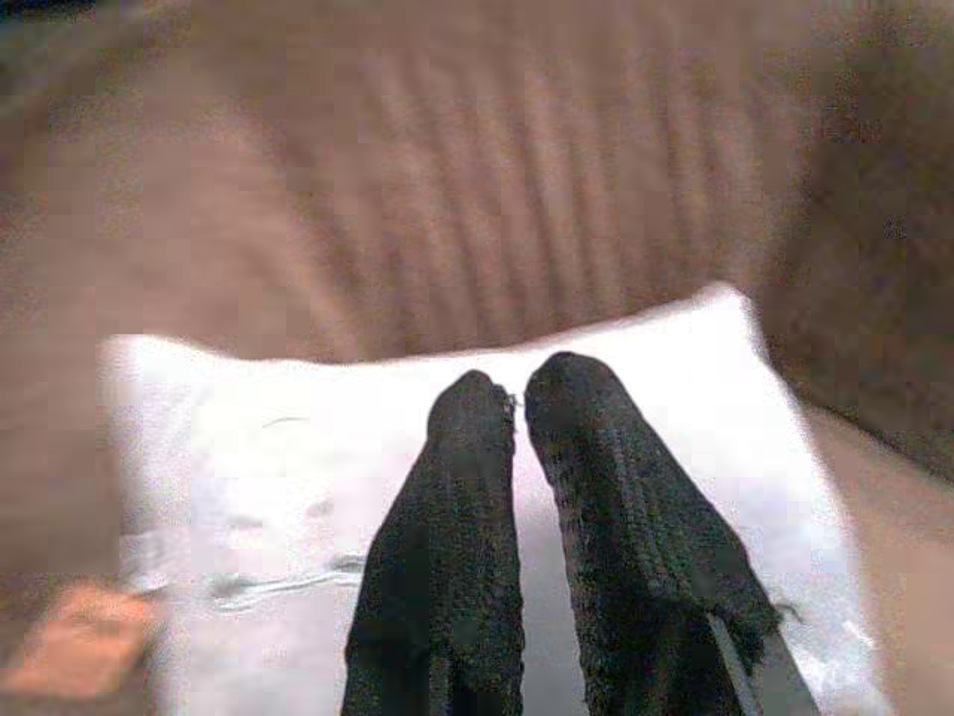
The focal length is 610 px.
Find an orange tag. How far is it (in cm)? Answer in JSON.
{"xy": [81, 649], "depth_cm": 27.8}
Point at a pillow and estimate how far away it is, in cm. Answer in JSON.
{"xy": [266, 469], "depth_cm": 28.6}
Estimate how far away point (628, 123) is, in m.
0.445
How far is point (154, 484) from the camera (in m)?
0.288
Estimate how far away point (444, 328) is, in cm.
45.7
